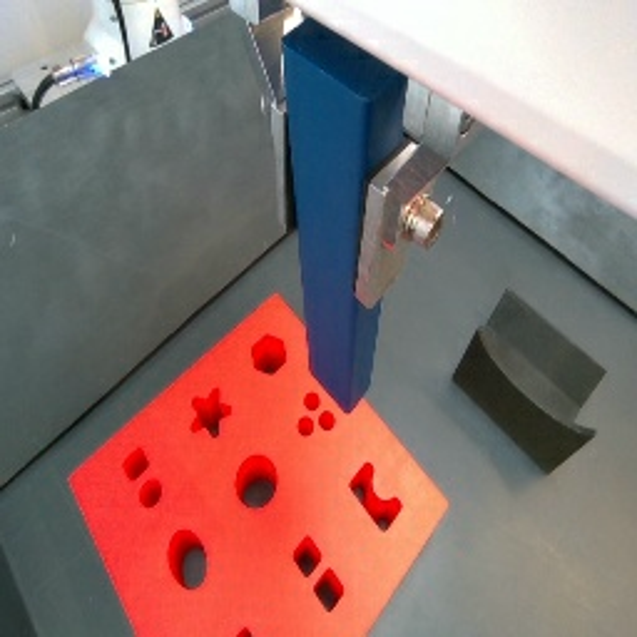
1. I want the depth gap: how far behind the surface at (416, 347) is the surface at (65, 60) in cm?
18
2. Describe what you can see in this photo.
A metal gripper holds a long dark-blue block upright over a red board with holes of various shapes cut into it. To the right, a dark block with a curved cutout lies on the grey surface. Upright grey panels stand around the work area, and part of some white equipment shows in the top left corner.
3. Is the red board located at (150, 461) less than 20 cm from the camera?
No.
4. Are the camera and the surface at (205, 568) more than 80 cm apart?
No.
5. How much is the distance from the surface at (508, 48) to the red board located at (150, 461) in cm?
34
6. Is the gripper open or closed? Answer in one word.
Closed
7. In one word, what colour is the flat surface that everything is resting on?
Grey
